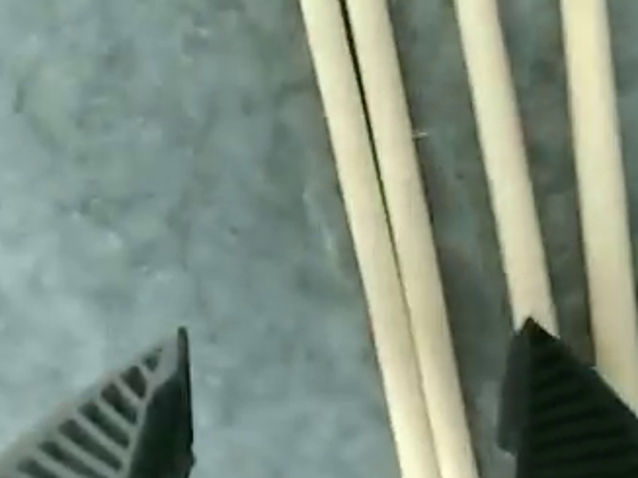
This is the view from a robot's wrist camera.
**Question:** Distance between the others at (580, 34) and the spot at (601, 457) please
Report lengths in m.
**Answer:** Approximately 0.060m.

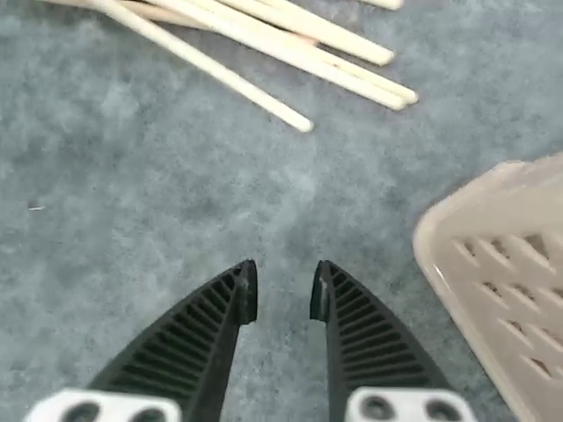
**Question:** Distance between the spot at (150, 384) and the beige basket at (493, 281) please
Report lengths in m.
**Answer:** Approximately 0.110m.

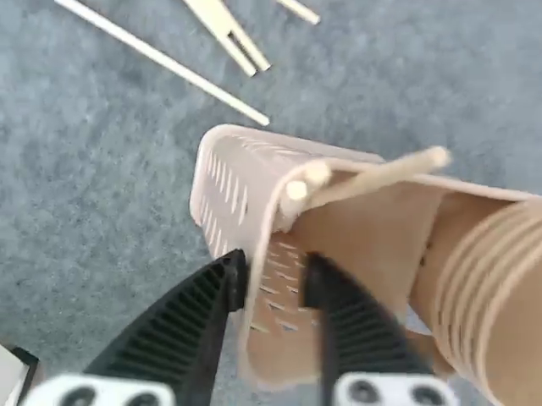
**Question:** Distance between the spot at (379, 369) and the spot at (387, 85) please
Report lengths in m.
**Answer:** Approximately 0.258m.

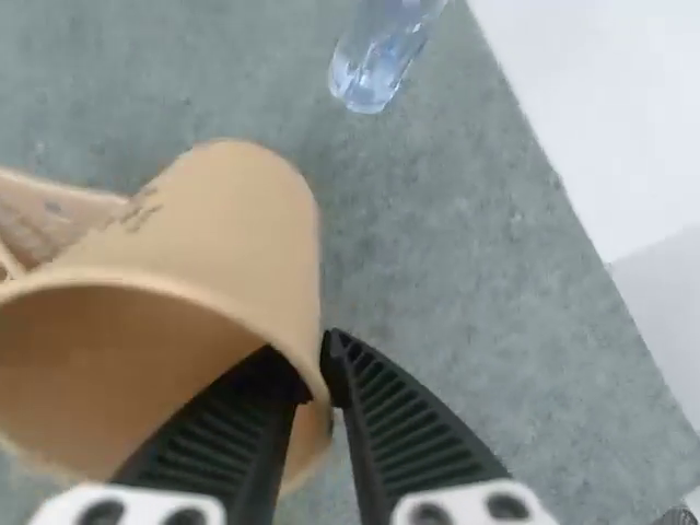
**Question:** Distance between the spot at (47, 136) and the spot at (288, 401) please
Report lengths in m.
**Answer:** Approximately 0.346m.

